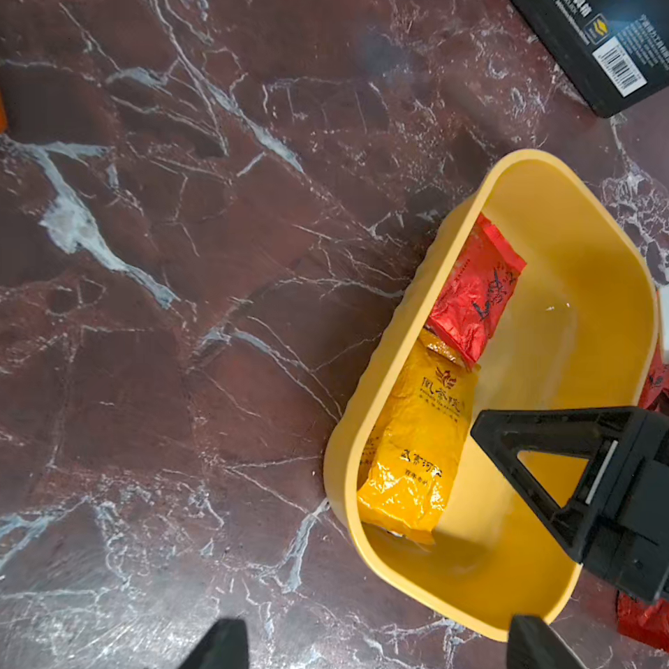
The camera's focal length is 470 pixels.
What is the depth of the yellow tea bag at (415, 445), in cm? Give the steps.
Actual size ≈ 10.0 cm
Opposite edges: (386, 529), (448, 357)
Size in pixels = √((448 - 386)² + (529 - 357)²) = 183 px
Distance from the camera = focal length · actual size / size in pixels = 470 · 10.0 / 183 = 25.7 cm
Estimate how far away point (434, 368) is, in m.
0.278
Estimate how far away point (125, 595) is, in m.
0.227
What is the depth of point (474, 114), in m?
0.336
